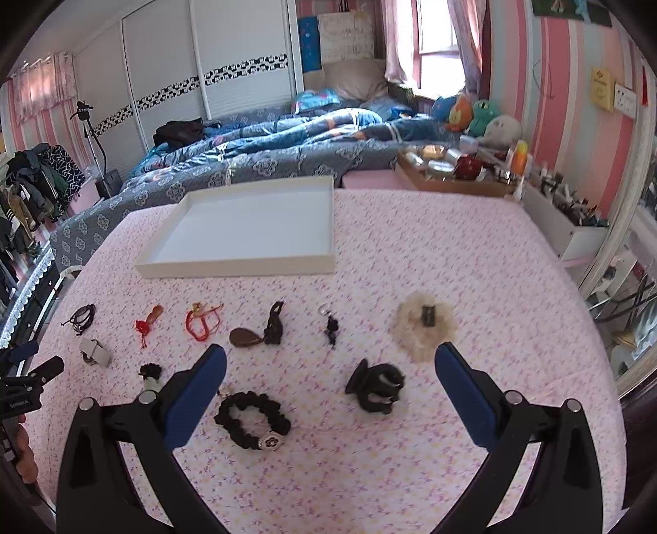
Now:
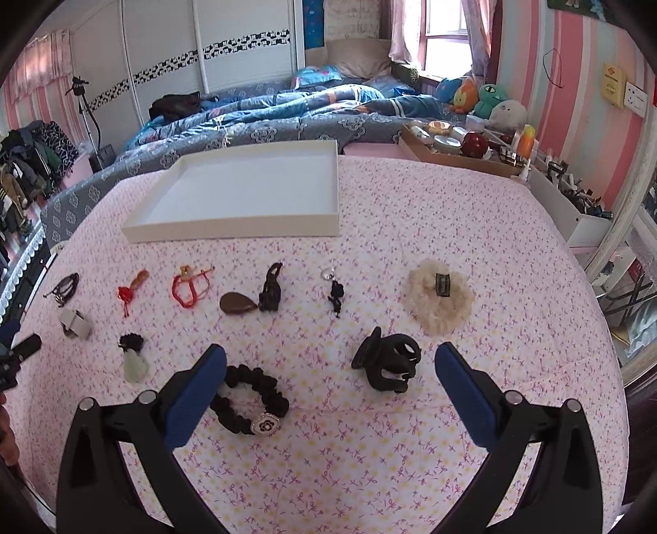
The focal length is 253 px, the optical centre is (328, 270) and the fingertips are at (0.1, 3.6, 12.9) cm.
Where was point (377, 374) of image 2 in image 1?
[365, 398]
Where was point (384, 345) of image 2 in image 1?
[372, 374]
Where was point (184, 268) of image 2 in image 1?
[196, 305]
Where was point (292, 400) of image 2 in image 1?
[293, 420]
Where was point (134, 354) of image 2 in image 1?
[153, 381]
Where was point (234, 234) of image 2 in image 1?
[240, 273]
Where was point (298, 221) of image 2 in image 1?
[297, 261]
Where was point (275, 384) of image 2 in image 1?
[279, 407]
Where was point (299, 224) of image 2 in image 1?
[298, 263]
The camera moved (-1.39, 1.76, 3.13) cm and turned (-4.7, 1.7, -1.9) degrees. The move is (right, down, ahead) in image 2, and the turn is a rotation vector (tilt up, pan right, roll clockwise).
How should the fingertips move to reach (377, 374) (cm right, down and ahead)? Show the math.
Match in image 1: (365, 398)
Lens distortion: large, but it mostly cancels out here
With the camera's turn undone = (365, 398) rotated by (4.7, -1.7, 1.9) degrees = (352, 373)
Parallax in x = 352 - 377 = -25 px
Pixels from centre = 352 - 328 = 24 px
Depth = (focal length × move right - pixels from centre × move ahead) / parallax = (253 × (-1.39) - 24 × 3.13) / (-25) = (-351.67 - 75.12) / (-25) = -426.79 / (-25) = 17.1 cm
Right of the camera ≈ 3.5 cm
Down from the camera ≈ 7.6 cm
Offset = (right, down, depth) - fingertips = (3.5, 7.6, 17.1) - (0.1, 3.6, 12.9) = (3.4, 4.0, 4.2) cm
Would the fingertips close on that exact spot? no
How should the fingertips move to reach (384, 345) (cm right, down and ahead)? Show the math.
Match in image 1: (372, 374)
Lens distortion: small
With the camera's turn undone = (372, 374) rotated by (4.7, -1.7, 1.9) degrees = (360, 351)
Parallax in x = 360 - 384 = -24 px
Pixels from centre = 360 - 328 = 32 px
Depth = (focal length × move right - pixels from centre × move ahead) / parallax = (253 × (-1.39) - 32 × 3.13) / (-24) = (-351.67 - 100.16) / (-24) = -451.83 / (-24) = 18.8 cm
Right of the camera ≈ 4.4 cm
Down from the camera ≈ 5.9 cm
Offset = (right, down, depth) - fingertips = (4.4, 5.9, 18.8) - (0.1, 3.6, 12.9) = (4.3, 2.3, 5.9) cm
Would the fingertips close on that exact spot? no
